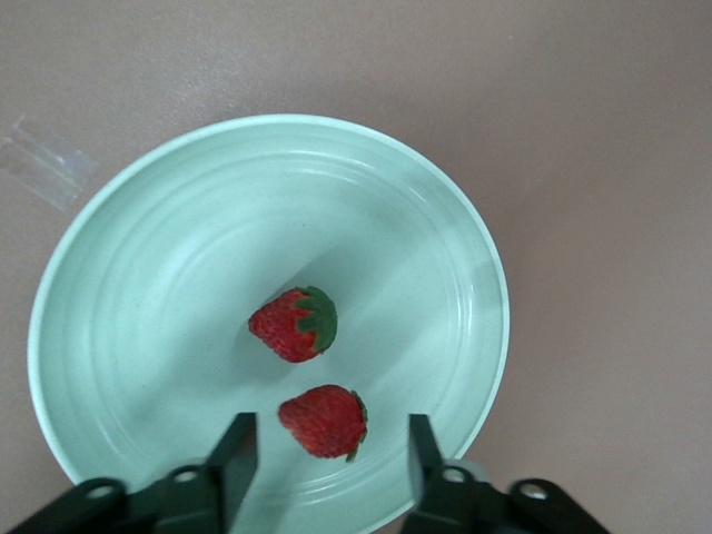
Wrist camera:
Query: What does the red strawberry @ (295, 325) measure across in cm? Leave out the unit.
Result: 3.2
Query: Find the real distance, not the image one, between the red strawberry @ (295, 325) and the plate @ (250, 208). Measure in cm. Leave out the unit.
Result: 5.4
Query: What's the z-distance of the plate from the camera in cm? Leave out the unit.
Result: 18.3
